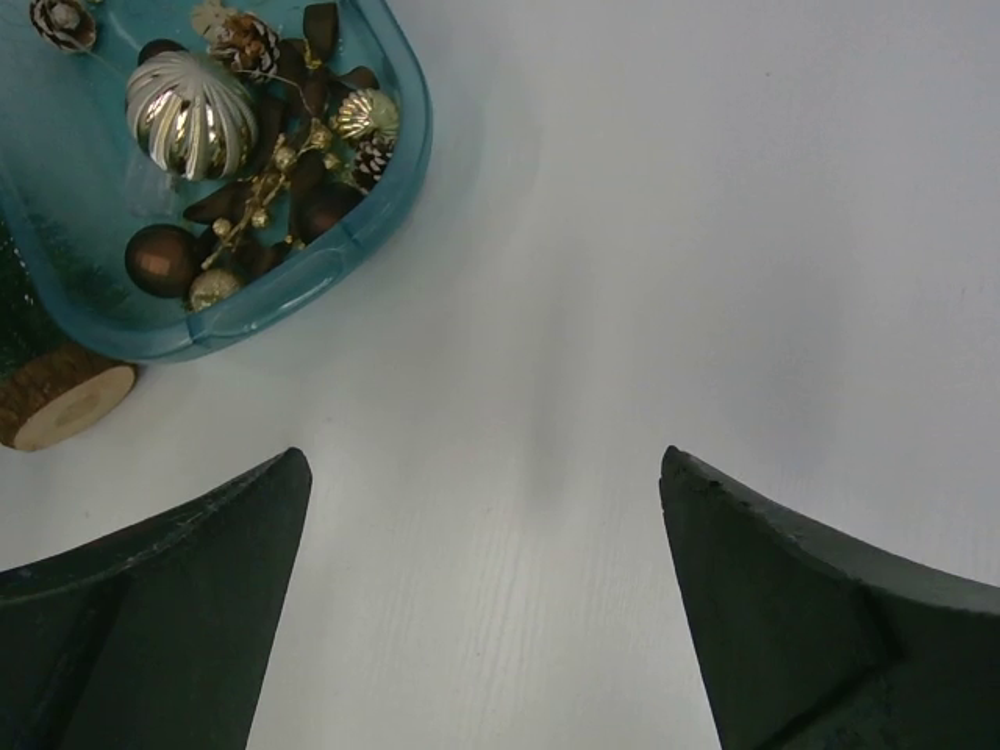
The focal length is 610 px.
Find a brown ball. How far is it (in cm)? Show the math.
Pixel: (161, 257)
Endpoints: (125, 261), (197, 261)
Size in the image = 197 - 125 = 72 px
Actual size ≈ 4.3 cm
Distance = focal length * actual size / size in the image = 610 * 4.3 / 72 = 36.4 cm
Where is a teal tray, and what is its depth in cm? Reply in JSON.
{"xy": [67, 152], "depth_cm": 41.1}
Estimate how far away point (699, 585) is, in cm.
12.3
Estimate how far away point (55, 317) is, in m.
0.338
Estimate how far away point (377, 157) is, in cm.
36.5
